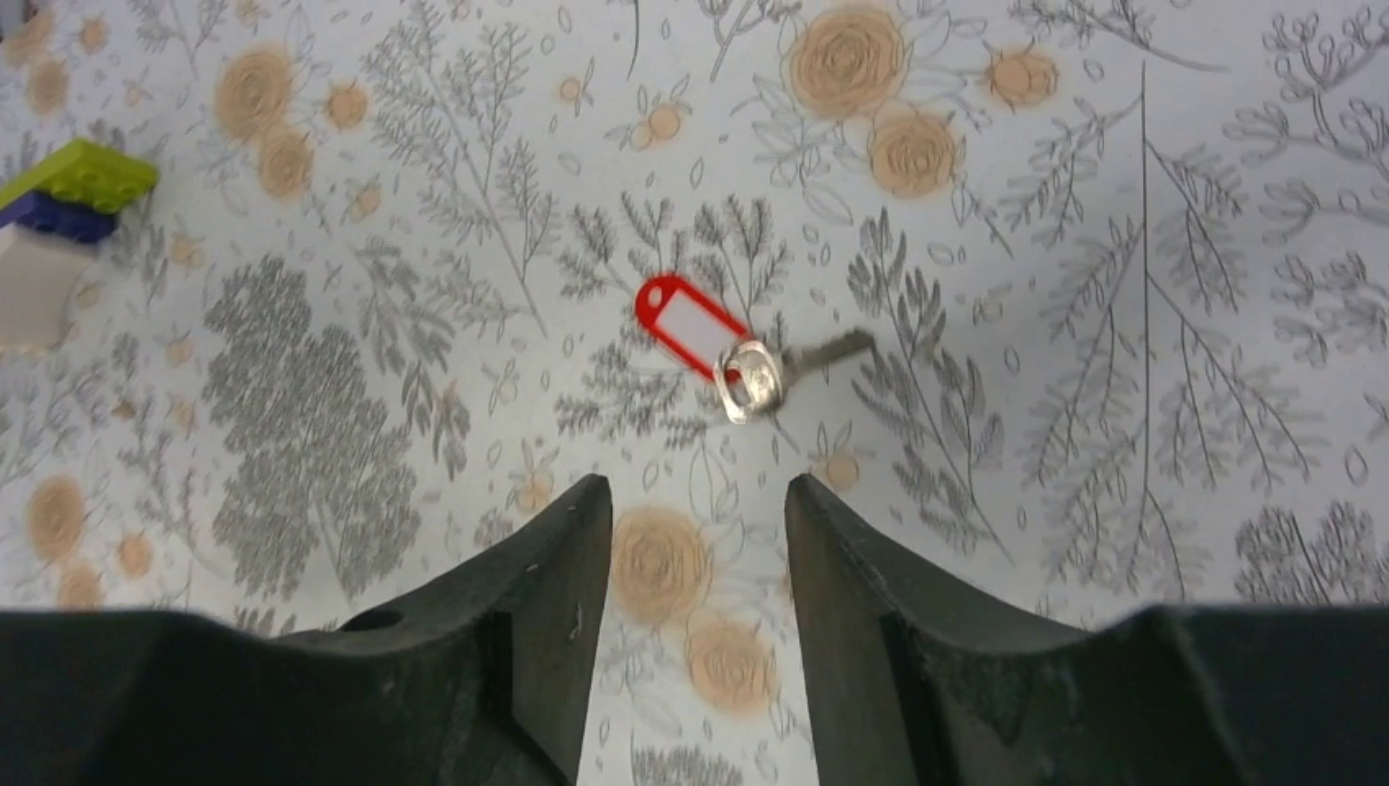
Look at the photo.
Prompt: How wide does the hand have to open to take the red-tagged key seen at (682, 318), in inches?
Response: 1

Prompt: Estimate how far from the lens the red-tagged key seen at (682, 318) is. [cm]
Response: 25

